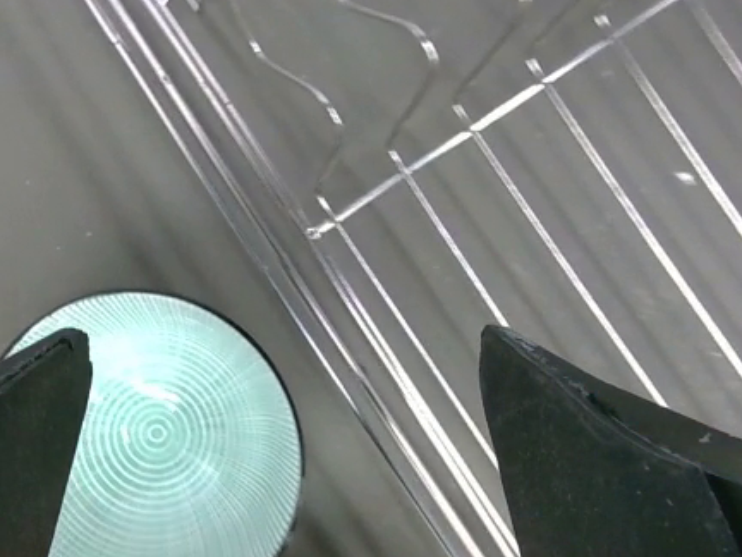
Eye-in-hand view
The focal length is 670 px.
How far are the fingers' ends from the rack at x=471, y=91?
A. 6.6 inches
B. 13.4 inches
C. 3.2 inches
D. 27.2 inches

A

